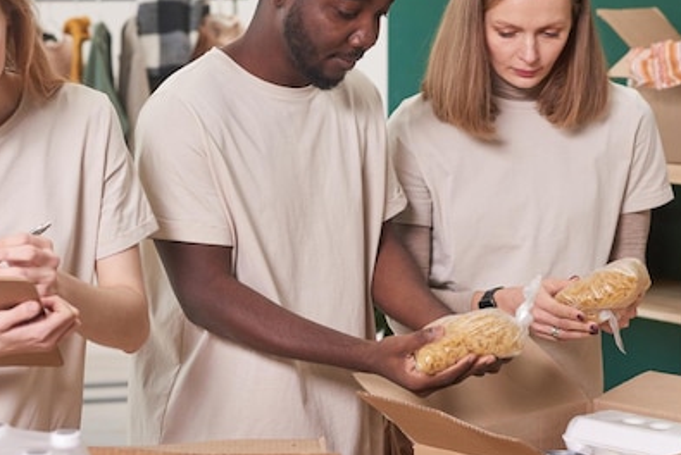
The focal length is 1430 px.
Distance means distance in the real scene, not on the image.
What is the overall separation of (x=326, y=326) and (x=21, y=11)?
67cm

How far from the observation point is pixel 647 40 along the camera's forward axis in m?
4.02

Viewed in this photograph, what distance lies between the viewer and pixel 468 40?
2414 mm

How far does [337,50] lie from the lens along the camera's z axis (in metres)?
2.11

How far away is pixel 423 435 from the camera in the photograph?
5.97 ft

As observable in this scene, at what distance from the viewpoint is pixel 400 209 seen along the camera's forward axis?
7.70 ft

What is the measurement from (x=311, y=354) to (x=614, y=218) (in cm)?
71

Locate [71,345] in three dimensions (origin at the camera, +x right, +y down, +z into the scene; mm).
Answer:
(-361, 158, 1911)

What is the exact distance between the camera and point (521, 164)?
8.15ft

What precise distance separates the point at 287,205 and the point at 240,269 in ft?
0.40

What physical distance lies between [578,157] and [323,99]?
0.51 metres

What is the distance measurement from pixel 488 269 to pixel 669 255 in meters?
2.12

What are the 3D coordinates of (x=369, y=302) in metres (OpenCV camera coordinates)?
(0.05, 0.12, 2.32)

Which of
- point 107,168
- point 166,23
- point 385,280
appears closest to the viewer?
point 107,168

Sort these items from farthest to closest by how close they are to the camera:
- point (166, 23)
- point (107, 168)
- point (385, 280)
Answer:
1. point (166, 23)
2. point (385, 280)
3. point (107, 168)

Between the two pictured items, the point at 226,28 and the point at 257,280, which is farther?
the point at 226,28

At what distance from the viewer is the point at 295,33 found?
213 centimetres

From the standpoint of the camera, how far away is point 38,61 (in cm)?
189

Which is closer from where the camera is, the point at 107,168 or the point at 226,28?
the point at 107,168

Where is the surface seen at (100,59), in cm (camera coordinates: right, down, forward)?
(-84, -59, 497)

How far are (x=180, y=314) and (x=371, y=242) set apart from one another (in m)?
0.33

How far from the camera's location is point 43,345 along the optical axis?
1.62 metres
